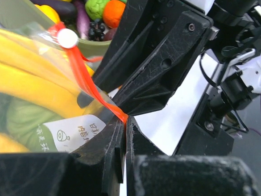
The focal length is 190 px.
Of point x=125, y=72 and point x=188, y=76, the lower depth value goes to point x=125, y=72.
Point x=129, y=21 has a depth from the camera of 17.5 cm.
Of point x=118, y=36 and point x=244, y=26, nearest the camera position is point x=118, y=36.
Of point x=248, y=23 and point x=173, y=112, nearest the camera position is point x=248, y=23.
